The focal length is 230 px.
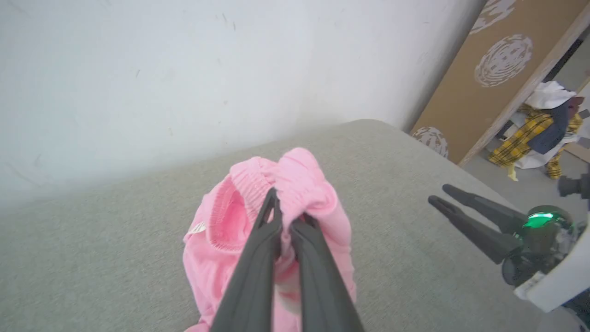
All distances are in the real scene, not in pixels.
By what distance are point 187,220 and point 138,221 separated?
0.209ft

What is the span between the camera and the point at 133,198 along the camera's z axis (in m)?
0.33

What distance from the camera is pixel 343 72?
2.043 feet

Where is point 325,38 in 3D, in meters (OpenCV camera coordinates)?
(0.074, -0.328, 0.524)

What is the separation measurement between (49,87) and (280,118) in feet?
1.46

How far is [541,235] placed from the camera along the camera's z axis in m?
0.21

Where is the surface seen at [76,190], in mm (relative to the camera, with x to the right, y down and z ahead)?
(-447, 27, 446)

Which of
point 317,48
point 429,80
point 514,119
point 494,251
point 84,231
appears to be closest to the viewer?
point 494,251

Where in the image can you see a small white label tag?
(197, 227)

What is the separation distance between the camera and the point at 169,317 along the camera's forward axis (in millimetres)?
223

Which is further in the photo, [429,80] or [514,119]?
[514,119]

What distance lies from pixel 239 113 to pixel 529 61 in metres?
0.89

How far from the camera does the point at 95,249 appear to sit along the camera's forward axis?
26.3 cm

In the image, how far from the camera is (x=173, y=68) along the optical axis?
0.40m

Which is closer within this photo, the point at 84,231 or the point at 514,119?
the point at 84,231

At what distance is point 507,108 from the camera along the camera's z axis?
777 millimetres

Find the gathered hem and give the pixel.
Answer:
[244, 184]

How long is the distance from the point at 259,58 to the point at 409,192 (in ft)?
1.34

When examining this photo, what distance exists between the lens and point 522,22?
0.63m
